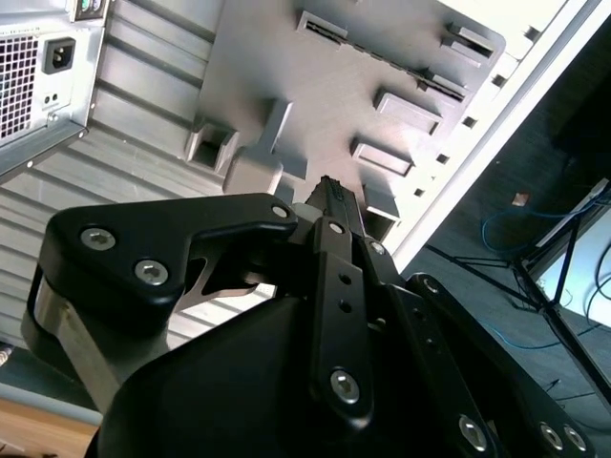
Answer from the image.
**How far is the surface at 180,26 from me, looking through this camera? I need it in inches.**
approx. 12.0 in

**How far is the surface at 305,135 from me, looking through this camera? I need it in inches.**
approx. 13.5 in

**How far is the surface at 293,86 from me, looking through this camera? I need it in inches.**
approx. 12.6 in

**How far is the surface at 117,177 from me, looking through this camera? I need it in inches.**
approx. 15.0 in

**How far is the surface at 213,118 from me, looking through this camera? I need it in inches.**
approx. 13.3 in

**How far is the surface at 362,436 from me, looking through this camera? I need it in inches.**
approx. 2.6 in

